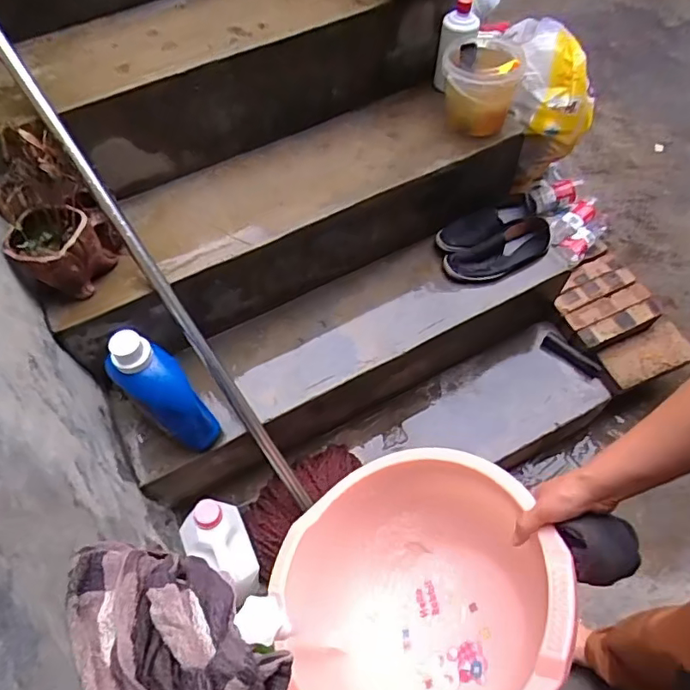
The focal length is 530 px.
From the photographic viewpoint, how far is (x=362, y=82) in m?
1.15

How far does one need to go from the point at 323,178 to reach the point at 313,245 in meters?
0.14

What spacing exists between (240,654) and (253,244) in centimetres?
69.9

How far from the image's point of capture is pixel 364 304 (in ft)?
3.90

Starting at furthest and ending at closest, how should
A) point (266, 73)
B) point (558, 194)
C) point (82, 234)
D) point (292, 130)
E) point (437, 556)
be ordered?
point (558, 194) → point (292, 130) → point (266, 73) → point (82, 234) → point (437, 556)

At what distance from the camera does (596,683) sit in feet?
3.50

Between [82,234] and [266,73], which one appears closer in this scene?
[82,234]

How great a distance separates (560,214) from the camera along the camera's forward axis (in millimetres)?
1413

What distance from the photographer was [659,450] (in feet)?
1.59

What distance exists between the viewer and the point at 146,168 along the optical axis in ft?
3.38

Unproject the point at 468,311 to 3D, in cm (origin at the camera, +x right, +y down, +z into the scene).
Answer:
(26.7, -7.4, 114.8)

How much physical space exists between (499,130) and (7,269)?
3.184 ft

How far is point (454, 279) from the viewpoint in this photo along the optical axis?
3.892 feet

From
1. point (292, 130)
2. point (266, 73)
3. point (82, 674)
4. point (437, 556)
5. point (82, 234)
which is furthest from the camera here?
point (292, 130)

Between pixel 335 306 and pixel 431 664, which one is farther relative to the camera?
pixel 335 306

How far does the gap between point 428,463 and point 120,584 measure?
1.287 feet

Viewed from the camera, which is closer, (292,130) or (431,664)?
(431,664)

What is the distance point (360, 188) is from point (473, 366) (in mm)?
535

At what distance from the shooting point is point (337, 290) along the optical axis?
1181 millimetres

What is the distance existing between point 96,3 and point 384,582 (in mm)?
1182

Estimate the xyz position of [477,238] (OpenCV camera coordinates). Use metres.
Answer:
(0.301, -0.242, 1.200)

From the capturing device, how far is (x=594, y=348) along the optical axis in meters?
1.31

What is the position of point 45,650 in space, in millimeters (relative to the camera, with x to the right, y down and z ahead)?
(-250, 255, 442)
